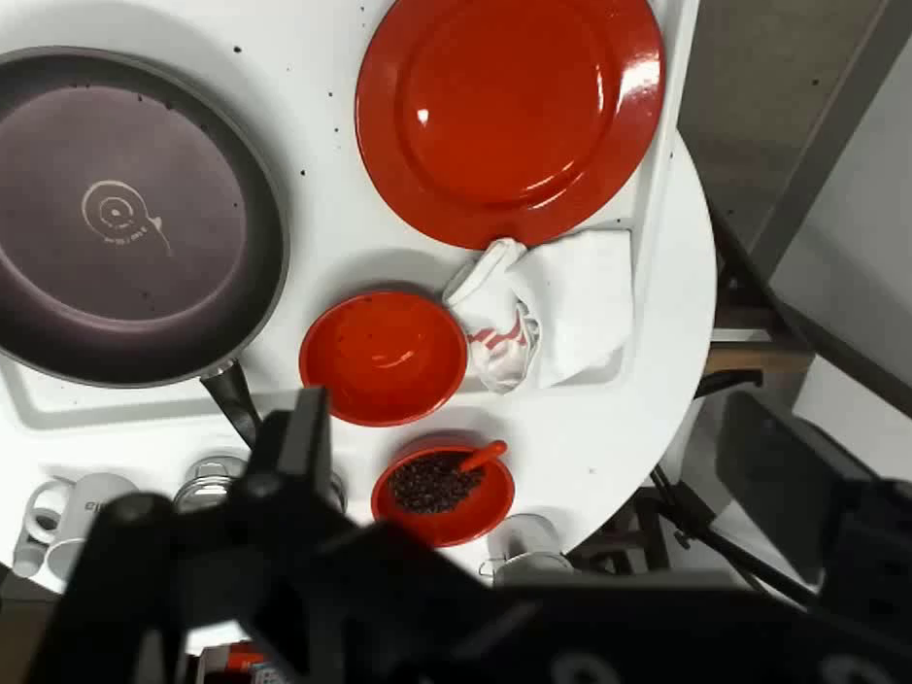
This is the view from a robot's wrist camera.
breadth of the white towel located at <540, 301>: 0.183 metres
